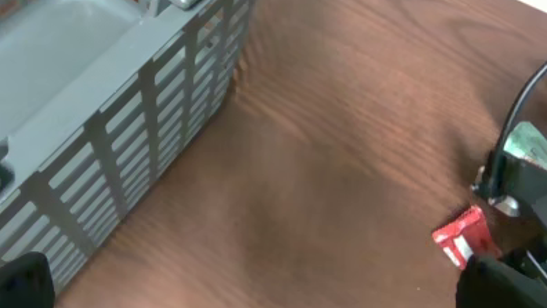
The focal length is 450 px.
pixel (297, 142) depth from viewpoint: 471 mm
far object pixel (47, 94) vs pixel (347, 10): pixel (347, 10)
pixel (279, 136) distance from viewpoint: 471 mm
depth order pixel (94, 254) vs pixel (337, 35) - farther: pixel (337, 35)
